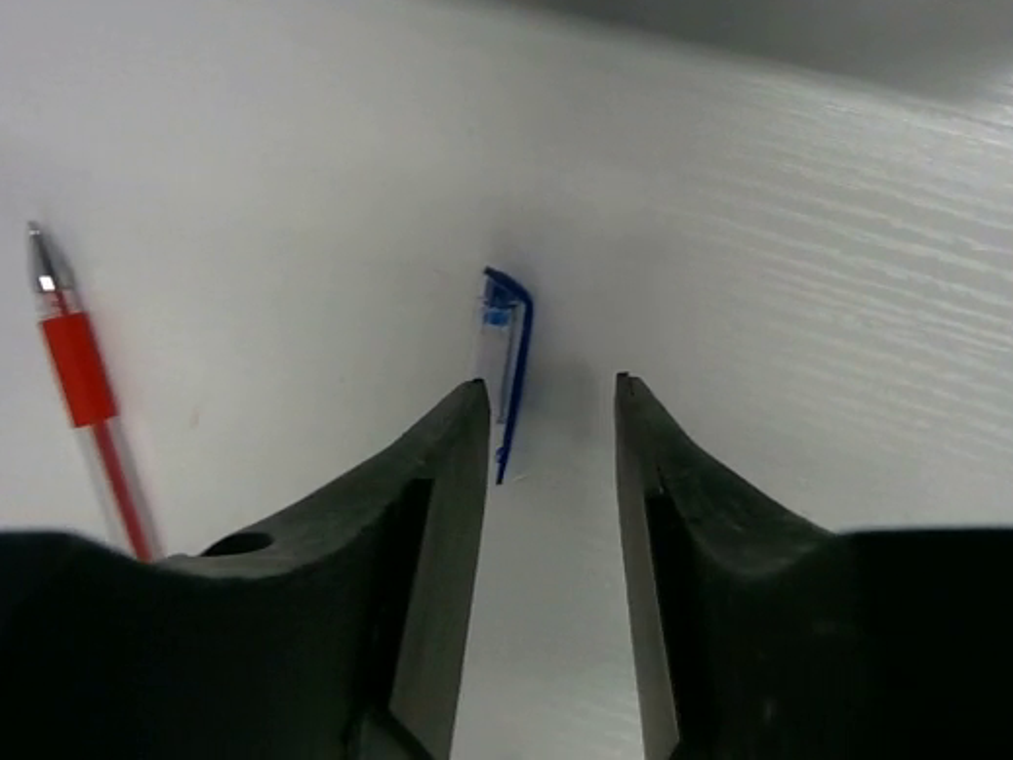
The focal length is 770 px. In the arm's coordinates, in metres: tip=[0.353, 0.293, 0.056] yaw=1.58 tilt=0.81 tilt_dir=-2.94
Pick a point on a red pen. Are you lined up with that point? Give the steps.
Red pen: at (63, 319)
Going straight down, the gripper lands at: (581, 369)
Offset right in the image ~ -0.135 m
Offset up in the image ~ 0.011 m
Image right, in the arm's axes = (cos(yaw), sin(yaw)) = (cos(1.58), sin(1.58)) = (-0.009, 1.000)
Image up, in the arm's axes = (-sin(yaw), cos(yaw)) = (-1.000, -0.009)
Move = offset right * image right + offset up * image up = -0.135 * (-0.009, 1.000) + 0.011 * (-1.000, -0.009) = (-0.010, -0.135) m
Target = tip + move = (0.353, 0.293) + (-0.010, -0.135) = (0.343, 0.158) m
Length of the move = sqrt((-0.010)**2 + (-0.135)**2) = 0.135 m
Lined up (within 0.02 m)? 0.135 >= 0.02, so no
